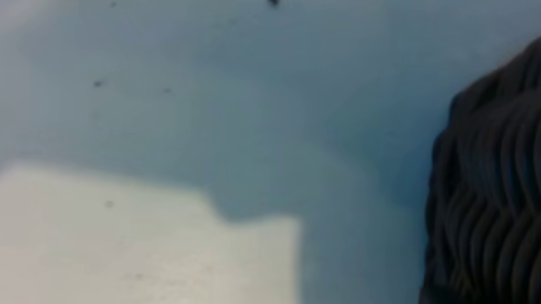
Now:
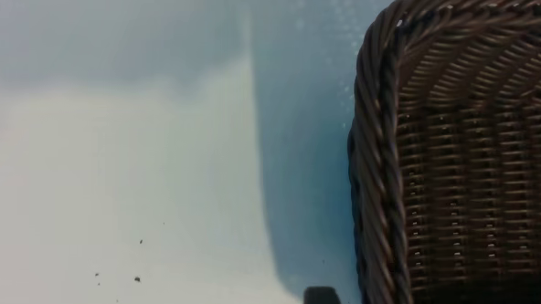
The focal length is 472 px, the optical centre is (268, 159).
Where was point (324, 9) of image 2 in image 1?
out of view
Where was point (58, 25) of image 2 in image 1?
out of view
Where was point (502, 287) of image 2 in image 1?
out of view
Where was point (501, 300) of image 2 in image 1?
out of view
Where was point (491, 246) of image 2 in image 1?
out of view
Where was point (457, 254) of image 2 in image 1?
out of view
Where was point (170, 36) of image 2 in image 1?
out of view
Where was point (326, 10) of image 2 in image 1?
out of view
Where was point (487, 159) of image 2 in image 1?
out of view
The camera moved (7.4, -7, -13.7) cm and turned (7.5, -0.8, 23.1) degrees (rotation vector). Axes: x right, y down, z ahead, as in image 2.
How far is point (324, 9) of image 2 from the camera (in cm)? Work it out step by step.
In image 1: out of view, so can't triangulate
Estimated depth ≈ 32.3 cm
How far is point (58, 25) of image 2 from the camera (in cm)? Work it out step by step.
In image 1: out of view, so can't triangulate
Estimated depth ≈ 28.1 cm
